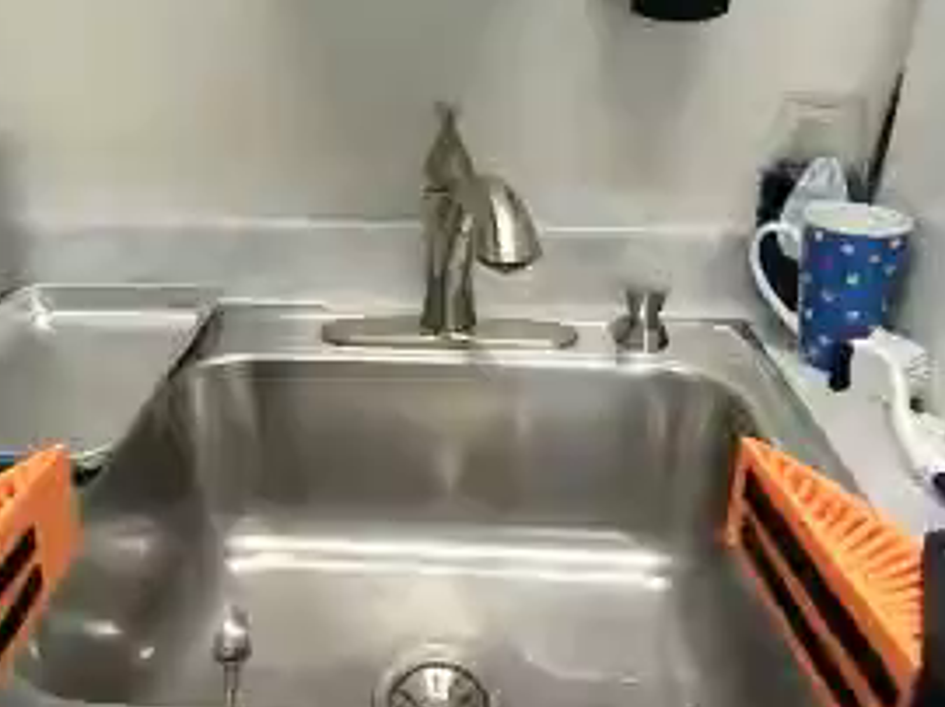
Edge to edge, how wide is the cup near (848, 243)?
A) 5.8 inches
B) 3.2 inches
A

